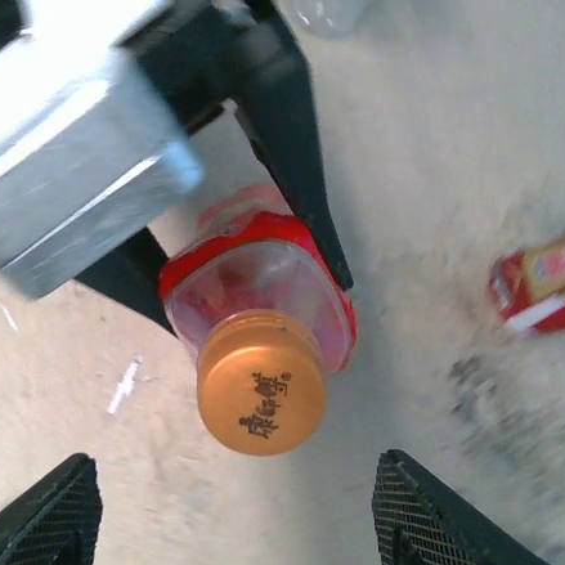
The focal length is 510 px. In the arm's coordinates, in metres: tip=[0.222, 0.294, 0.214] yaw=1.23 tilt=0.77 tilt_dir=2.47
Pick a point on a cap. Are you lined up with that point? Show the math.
Cap: at (261, 389)
Going straight down, the gripper lands at: (132, 443)
Gap right in the image ≈ 0.008 m
Gap up in the image ≈ 0.018 m
Image right, in the arm's axes = (cos(yaw), sin(yaw)) = (cos(1.23), sin(1.23)) = (0.334, 0.942)
Image up, in the arm's axes = (-sin(yaw), cos(yaw)) = (-0.942, 0.334)
Move = gap right × image right + gap up × image up = 0.008 × (0.334, 0.942) + 0.018 × (-0.942, 0.334) = (-0.014, 0.014) m
Target = tip + move = (0.222, 0.294) + (-0.014, 0.014) = (0.208, 0.308) m
Distance to move = √((-0.014)² + 0.014²) = 0.01980 m
Lined up (within 0.02 m)? 0.01980 < 0.02, so yes
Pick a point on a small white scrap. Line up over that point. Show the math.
Small white scrap: at (124, 389)
Going straight down, the gripper lands at: (132, 443)
Gap right in the image ≈ -0.006 m
Gap up in the image ≈ 0.031 m
Image right, in the arm's axes = (cos(yaw), sin(yaw)) = (cos(1.23), sin(1.23)) = (0.334, 0.942)
Image up, in the arm's axes = (-sin(yaw), cos(yaw)) = (-0.942, 0.334)
Move = gap right × image right + gap up × image up = -0.006 × (0.334, 0.942) + 0.031 × (-0.942, 0.334) = (-0.031, 0.005) m
Target = tip + move = (0.222, 0.294) + (-0.031, 0.005) = (0.191, 0.299) m
Distance to move = √((-0.031)² + 0.005²) = 0.031 m
Lined up already (within 0.02 m)? 0.031 ≥ 0.02, so no
